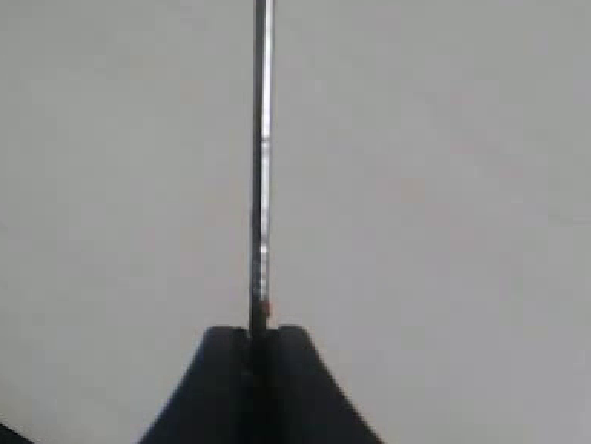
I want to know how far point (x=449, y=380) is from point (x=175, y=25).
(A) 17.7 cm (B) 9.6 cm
(A) 17.7 cm
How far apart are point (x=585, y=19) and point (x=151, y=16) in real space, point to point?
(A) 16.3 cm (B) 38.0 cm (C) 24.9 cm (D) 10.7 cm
(A) 16.3 cm
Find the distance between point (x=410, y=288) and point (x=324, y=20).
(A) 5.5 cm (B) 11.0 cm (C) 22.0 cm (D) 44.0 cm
(B) 11.0 cm
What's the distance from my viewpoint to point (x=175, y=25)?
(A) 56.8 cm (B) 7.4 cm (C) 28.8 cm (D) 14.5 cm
(C) 28.8 cm
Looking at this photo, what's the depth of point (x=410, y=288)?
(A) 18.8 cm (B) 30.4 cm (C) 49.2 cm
(B) 30.4 cm
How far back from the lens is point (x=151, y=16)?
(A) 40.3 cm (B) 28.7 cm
(B) 28.7 cm
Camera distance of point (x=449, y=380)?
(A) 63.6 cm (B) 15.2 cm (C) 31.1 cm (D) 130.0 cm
(C) 31.1 cm
